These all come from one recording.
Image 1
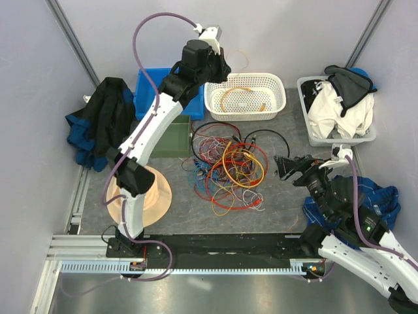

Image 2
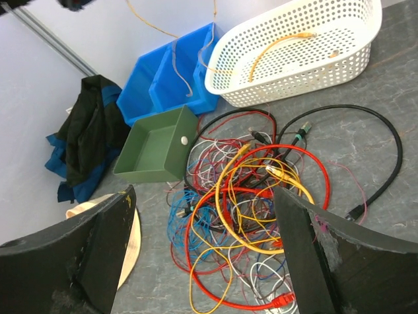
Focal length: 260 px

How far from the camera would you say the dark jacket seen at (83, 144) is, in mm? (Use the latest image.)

714

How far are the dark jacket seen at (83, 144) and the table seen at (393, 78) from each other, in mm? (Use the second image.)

731

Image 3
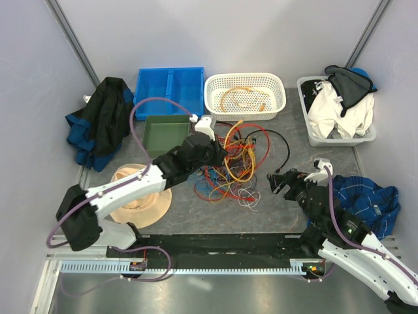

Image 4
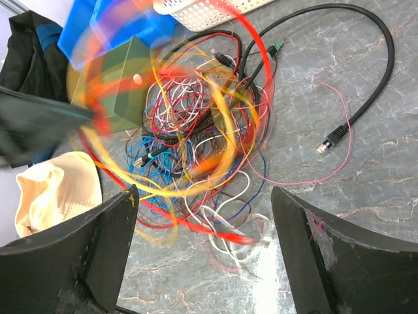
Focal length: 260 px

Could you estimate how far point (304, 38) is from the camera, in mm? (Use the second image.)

624

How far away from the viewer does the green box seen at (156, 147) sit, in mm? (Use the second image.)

731

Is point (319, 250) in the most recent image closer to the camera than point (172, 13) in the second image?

Yes.

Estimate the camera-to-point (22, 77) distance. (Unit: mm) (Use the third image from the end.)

790

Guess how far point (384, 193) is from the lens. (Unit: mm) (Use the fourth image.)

258

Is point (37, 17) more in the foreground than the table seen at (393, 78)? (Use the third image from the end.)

No.

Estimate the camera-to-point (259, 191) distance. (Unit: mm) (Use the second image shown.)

448

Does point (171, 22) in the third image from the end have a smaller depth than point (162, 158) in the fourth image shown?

No.

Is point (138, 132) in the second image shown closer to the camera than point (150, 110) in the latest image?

No.

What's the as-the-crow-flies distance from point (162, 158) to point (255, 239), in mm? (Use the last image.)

206

